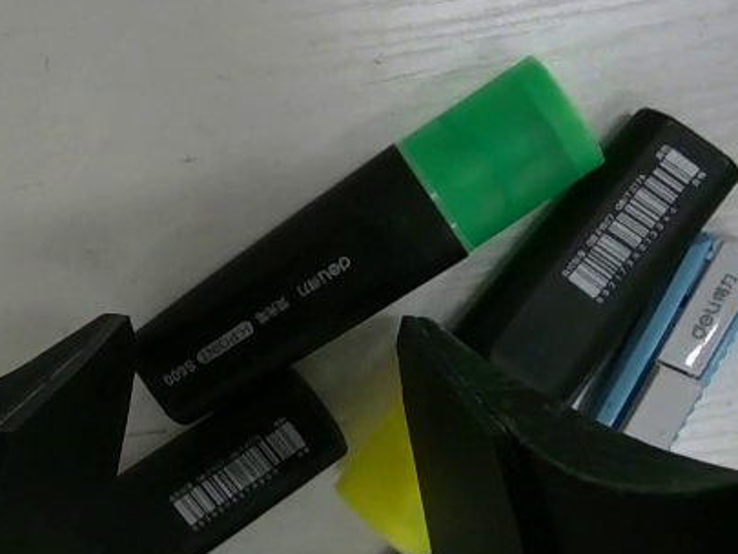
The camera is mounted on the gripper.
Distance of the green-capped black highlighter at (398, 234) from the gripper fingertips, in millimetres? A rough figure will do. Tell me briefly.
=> About 35 millimeters straight-line.
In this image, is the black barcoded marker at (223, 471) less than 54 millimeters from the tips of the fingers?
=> Yes.
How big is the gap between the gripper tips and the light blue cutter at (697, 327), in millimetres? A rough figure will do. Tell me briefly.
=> 90 millimeters in a straight line.
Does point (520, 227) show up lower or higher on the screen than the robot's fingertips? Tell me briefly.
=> In the photo, point (520, 227) appears higher than the robot's fingertips.
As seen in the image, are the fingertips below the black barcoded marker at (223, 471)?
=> No.
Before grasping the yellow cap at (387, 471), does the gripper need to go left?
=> No.
